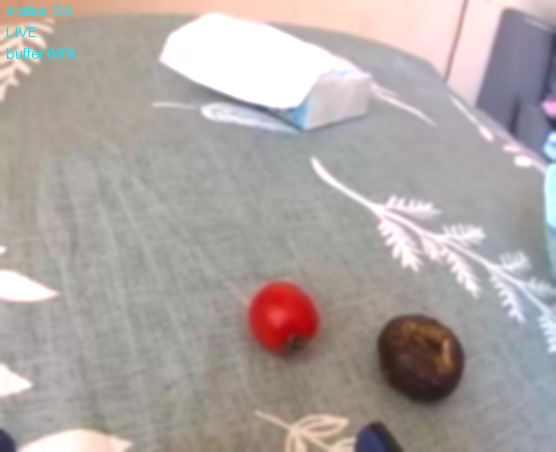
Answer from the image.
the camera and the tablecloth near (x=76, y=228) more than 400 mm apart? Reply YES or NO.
NO
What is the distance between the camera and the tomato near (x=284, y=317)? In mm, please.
~177 mm
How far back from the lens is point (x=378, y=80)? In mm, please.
~504 mm
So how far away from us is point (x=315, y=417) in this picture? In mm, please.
~166 mm
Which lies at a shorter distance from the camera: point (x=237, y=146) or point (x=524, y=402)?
point (x=524, y=402)
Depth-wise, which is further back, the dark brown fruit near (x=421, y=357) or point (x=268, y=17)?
point (x=268, y=17)
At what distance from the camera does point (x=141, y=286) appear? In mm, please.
~198 mm
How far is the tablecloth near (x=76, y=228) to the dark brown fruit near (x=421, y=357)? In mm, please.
~174 mm
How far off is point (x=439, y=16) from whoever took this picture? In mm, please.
~1279 mm
